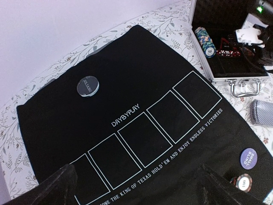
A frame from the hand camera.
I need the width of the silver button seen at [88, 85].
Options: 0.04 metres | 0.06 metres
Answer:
0.06 metres
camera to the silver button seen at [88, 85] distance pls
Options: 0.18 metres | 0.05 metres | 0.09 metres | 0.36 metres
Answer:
0.36 metres
